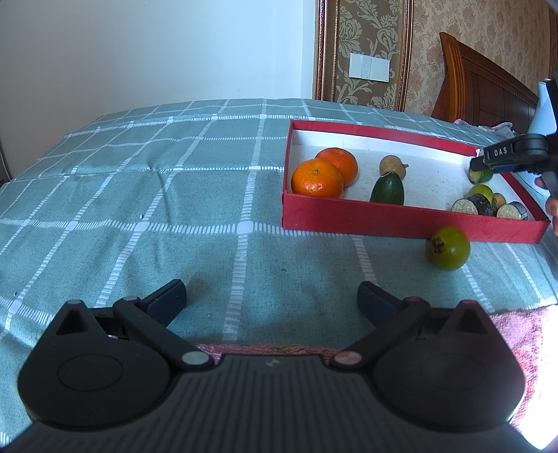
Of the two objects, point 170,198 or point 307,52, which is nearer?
point 170,198

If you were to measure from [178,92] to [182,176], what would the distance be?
2.091 ft

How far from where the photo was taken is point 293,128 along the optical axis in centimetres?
33.0

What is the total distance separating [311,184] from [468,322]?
0.152 meters

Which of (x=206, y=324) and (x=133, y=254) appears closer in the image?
(x=206, y=324)

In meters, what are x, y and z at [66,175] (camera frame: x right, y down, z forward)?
(-0.297, -0.065, 0.286)

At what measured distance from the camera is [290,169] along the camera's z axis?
271 millimetres

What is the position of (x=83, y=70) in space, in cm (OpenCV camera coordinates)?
(-62.4, -49.9, 58.1)

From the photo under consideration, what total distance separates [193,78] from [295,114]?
47.3cm

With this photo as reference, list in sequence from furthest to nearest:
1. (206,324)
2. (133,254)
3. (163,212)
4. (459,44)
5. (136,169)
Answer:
1. (459,44)
2. (136,169)
3. (163,212)
4. (133,254)
5. (206,324)

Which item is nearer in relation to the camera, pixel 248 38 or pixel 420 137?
pixel 420 137

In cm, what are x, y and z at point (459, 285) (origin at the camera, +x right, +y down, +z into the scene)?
(14.2, 4.9, 15.4)

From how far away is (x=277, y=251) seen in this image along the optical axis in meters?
0.184

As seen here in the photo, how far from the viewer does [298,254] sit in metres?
0.183

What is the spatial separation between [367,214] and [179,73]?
2.599 ft

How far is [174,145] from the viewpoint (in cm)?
34.7

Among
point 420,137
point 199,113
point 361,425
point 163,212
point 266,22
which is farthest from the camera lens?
point 266,22

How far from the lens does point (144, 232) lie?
0.197 m

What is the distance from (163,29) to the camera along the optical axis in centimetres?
59.8

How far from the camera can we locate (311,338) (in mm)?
131

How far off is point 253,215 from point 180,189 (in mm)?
88

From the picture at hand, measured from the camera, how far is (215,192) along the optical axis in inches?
9.65

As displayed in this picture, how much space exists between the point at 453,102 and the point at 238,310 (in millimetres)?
1177
